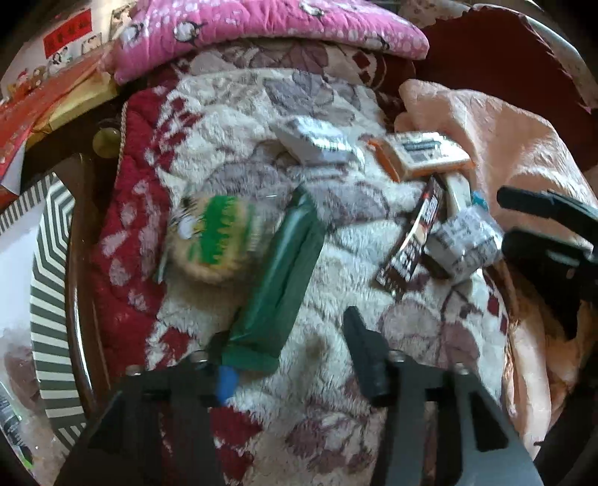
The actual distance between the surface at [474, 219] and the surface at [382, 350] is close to 16.1 cm.
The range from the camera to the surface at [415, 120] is 24.5 cm.
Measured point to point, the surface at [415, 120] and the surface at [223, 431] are 38.0 cm apart.
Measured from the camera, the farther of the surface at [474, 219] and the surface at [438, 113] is the surface at [438, 113].
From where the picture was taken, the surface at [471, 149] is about 20.6 cm away.
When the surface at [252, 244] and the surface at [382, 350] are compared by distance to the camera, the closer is the surface at [382, 350].
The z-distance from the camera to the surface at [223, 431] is 9.9 cm.
